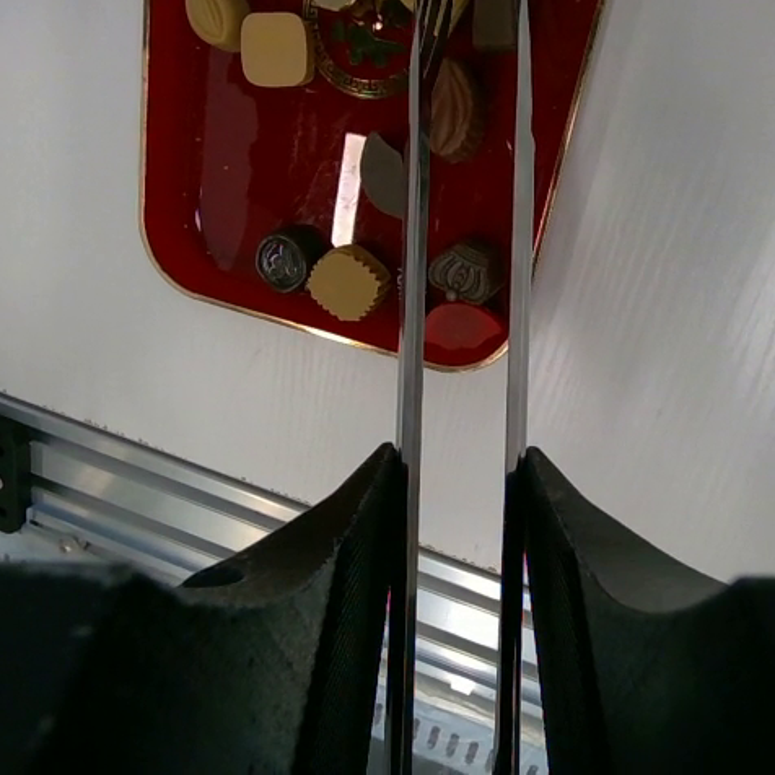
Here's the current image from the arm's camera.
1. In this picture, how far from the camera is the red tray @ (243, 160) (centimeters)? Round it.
Maybe 26 centimeters.
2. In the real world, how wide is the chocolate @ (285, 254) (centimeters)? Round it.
2 centimeters wide.
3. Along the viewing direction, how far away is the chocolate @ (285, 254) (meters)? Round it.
It's roughly 0.26 meters from the lens.
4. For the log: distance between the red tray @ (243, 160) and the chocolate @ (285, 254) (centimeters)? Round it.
I get 5 centimeters.
